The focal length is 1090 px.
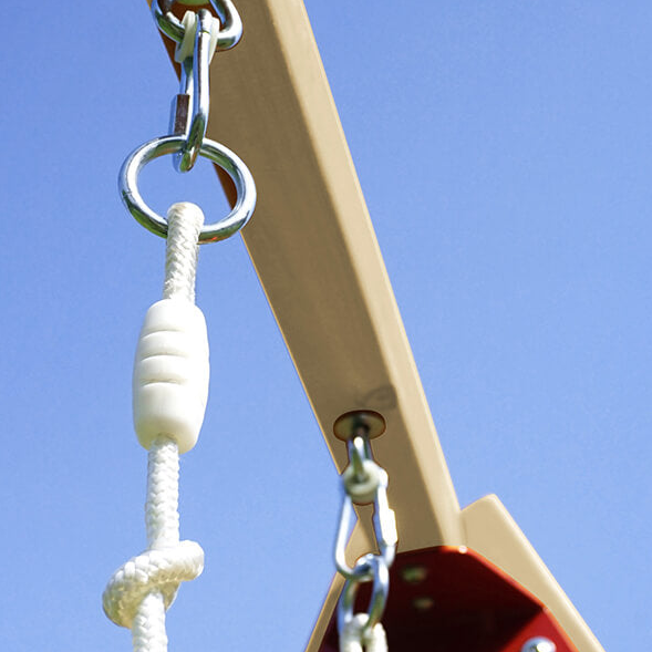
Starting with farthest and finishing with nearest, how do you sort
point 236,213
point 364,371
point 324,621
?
point 324,621 > point 364,371 > point 236,213

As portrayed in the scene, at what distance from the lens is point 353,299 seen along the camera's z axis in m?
0.79

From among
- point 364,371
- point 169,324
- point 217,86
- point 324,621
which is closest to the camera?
point 169,324

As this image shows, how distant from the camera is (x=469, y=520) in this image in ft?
3.31

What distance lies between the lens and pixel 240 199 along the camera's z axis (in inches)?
20.3

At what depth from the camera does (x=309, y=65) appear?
70 centimetres

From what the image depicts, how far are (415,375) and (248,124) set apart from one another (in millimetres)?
288

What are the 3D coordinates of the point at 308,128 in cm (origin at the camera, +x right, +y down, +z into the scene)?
(-1, -13, 70)

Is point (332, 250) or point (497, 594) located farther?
point (497, 594)

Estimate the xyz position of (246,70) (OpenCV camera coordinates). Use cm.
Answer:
(-5, -16, 67)

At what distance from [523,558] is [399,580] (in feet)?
0.42

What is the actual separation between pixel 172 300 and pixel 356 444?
28cm

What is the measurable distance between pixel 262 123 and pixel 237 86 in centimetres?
3

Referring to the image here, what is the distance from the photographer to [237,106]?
0.68 m

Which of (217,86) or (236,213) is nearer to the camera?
(236,213)

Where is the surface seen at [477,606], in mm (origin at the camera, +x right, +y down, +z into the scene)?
(137, 252, 978)

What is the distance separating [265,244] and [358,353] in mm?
126

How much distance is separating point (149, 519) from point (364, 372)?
1.52ft

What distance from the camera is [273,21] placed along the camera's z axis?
0.65 metres

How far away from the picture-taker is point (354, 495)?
2.15 ft

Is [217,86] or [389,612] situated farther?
[389,612]

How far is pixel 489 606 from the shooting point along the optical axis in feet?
3.20

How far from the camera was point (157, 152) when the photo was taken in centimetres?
52
